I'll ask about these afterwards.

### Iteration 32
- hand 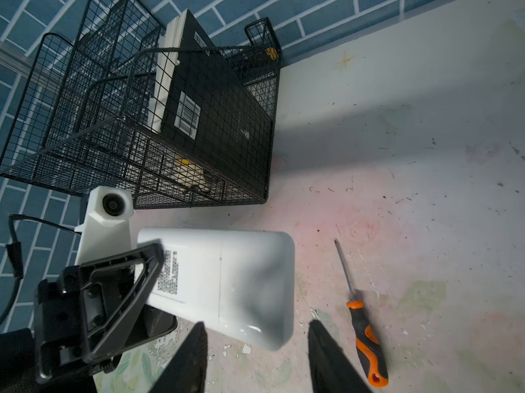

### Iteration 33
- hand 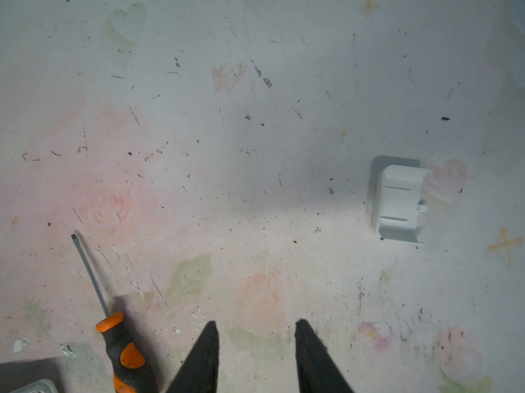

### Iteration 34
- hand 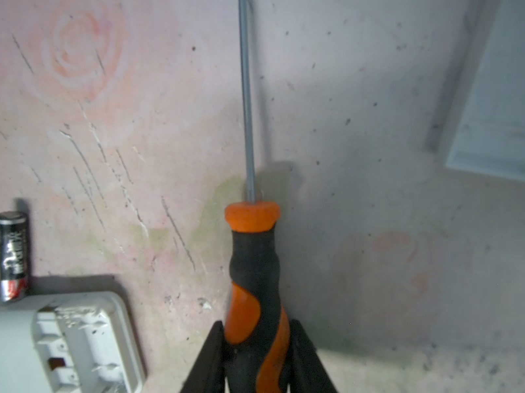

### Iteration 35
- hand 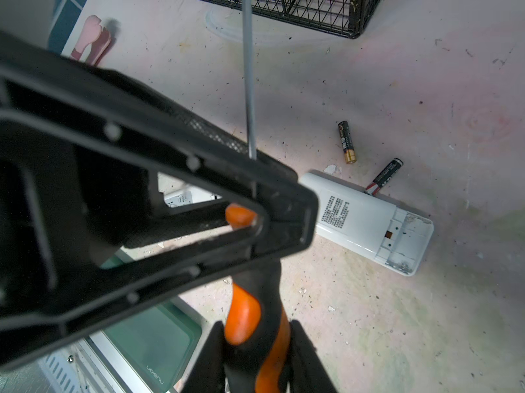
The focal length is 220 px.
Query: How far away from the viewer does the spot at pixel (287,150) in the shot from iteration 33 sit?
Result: 7.5 inches
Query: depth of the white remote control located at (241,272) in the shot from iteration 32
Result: 4.6 inches
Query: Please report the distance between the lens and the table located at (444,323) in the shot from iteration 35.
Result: 7.8 inches
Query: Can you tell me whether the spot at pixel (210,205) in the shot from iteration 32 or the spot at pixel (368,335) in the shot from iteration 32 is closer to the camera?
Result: The spot at pixel (368,335) in the shot from iteration 32
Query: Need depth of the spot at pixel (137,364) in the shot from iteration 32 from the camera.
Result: 16.7 inches
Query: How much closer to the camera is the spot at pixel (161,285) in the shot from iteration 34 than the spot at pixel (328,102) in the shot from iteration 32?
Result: 11.0 inches
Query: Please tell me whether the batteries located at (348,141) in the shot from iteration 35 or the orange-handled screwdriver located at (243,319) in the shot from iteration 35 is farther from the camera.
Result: The batteries
